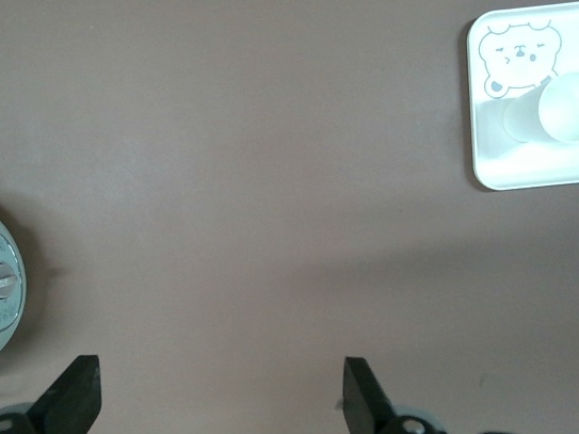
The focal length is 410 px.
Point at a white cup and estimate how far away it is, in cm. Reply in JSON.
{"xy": [548, 114], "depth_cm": 45.2}
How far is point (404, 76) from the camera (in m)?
0.525
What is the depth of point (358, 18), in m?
0.520
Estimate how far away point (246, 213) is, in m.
0.542
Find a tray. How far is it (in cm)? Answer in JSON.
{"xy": [519, 48], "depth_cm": 51.8}
